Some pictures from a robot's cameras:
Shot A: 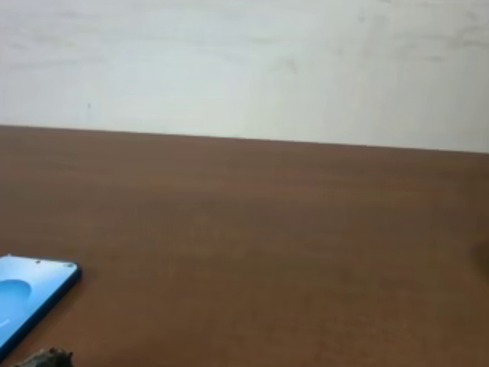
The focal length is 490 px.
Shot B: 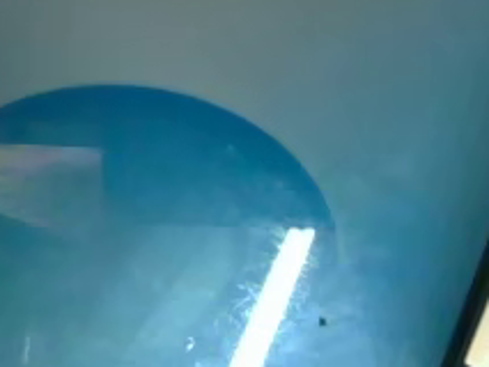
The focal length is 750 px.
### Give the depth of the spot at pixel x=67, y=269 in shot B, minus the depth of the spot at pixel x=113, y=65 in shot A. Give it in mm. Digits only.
-564

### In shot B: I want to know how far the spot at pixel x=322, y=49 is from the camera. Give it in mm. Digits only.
64

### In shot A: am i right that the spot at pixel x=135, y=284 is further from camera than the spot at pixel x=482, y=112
no

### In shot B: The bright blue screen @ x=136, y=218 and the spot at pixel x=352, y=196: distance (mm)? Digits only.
21

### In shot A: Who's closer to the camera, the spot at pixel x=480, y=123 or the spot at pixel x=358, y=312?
spot at pixel x=358, y=312

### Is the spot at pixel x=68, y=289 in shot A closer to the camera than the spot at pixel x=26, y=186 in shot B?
no

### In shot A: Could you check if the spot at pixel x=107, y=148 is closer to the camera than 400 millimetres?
no

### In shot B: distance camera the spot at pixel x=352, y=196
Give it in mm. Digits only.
73

